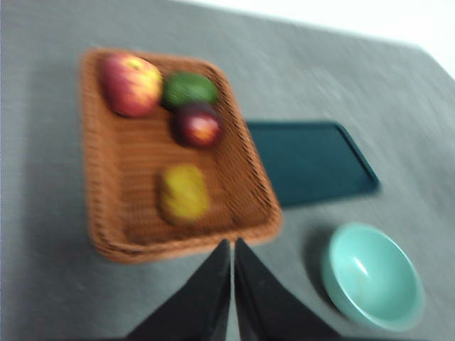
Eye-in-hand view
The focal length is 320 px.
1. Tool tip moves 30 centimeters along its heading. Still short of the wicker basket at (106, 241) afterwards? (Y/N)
N.
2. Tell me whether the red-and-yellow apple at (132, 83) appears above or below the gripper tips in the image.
Above.
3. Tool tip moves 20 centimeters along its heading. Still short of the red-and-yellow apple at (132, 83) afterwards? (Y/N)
Y.
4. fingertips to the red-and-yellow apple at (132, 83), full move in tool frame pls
4.8 inches to the left, then 1.3 inches up, then 11.7 inches forward.
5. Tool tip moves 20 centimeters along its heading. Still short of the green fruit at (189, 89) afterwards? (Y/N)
Y.
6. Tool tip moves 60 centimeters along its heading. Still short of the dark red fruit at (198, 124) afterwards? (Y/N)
N.
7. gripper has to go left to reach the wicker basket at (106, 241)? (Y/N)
Y.
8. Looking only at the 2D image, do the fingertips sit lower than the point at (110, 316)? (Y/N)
N.
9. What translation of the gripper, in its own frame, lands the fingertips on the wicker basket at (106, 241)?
4.3 inches to the left, then 3.3 inches down, then 5.3 inches forward.
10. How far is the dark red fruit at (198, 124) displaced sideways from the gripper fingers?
1.7 inches to the left.
